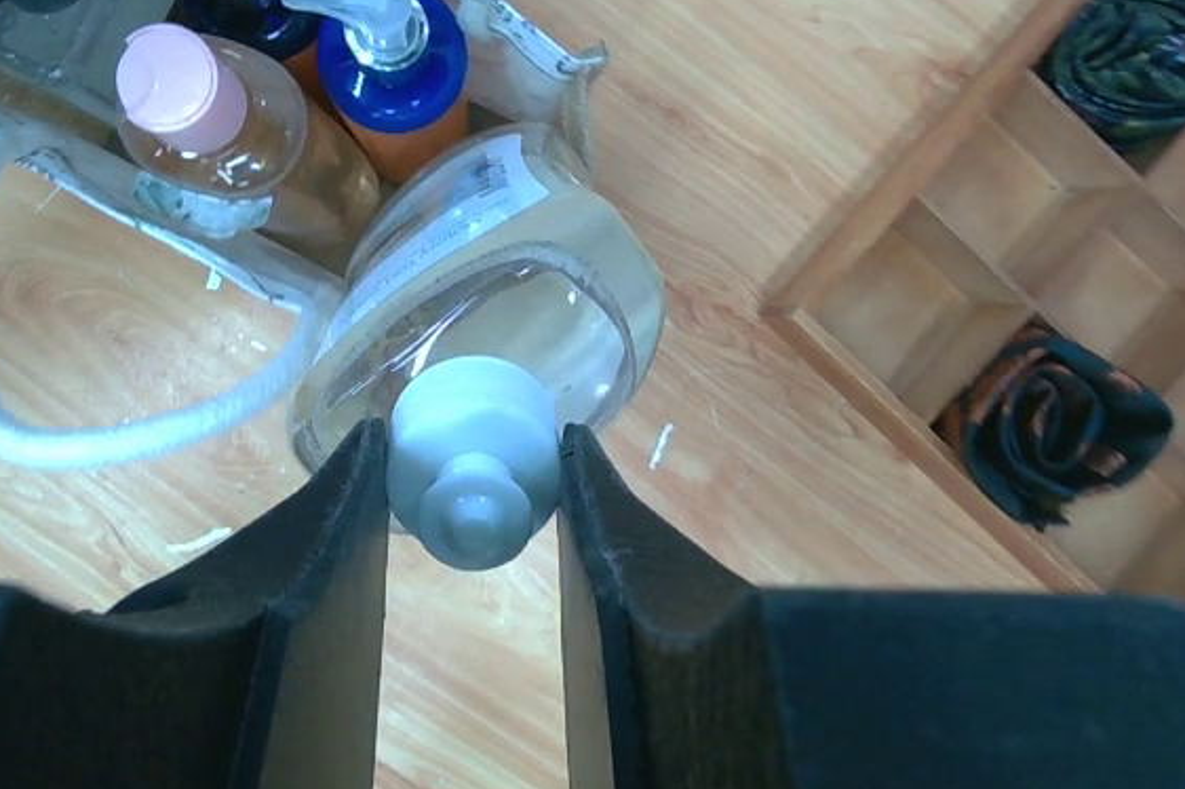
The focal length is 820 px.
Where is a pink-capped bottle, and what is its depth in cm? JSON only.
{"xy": [222, 136], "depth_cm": 24.9}
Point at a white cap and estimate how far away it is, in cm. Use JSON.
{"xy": [471, 477], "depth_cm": 12.7}
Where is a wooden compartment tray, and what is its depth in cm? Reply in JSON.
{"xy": [1011, 220], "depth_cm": 45.0}
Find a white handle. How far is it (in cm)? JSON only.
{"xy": [17, 441], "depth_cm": 19.7}
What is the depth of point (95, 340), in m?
0.42
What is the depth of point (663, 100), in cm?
44.3
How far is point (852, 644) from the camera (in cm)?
3.2
